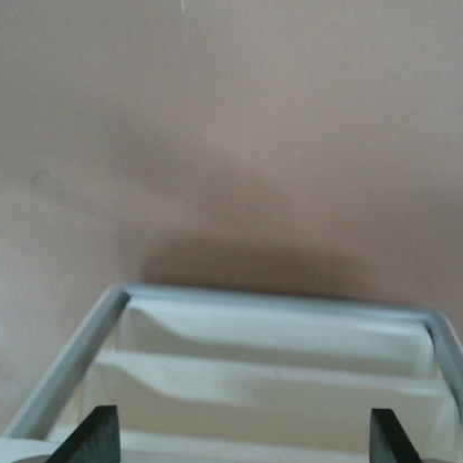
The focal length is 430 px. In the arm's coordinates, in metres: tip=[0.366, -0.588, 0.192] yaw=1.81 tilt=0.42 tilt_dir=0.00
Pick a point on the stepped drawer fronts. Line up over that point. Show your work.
Stepped drawer fronts: pixel (269, 381)
Going straight down, the gripper lands at: (283, 228)
Offset right in the picture ≈ -0.004 m
Offset up in the picture ≈ -0.075 m
Picture right, in the arm's axes = (cos(yaw), sin(yaw)) = (cos(1.81), sin(1.81)) = (-0.237, 0.972)
Picture up, in the arm's axes = (-sin(yaw), cos(yaw)) = (-0.972, -0.237)
Move = offset right × picture right + offset up × picture up = -0.004 × (-0.237, 0.972) + (-0.075) × (-0.972, -0.237) = (0.074, 0.014) m
Target = tip + move = (0.366, -0.588) + (0.074, 0.014) = (0.440, -0.574) m
Length of the move = √(0.074² + 0.014²) = 0.075 m
Lined up to begin with (within 0.02 m)? 0.075 ≥ 0.02, so no
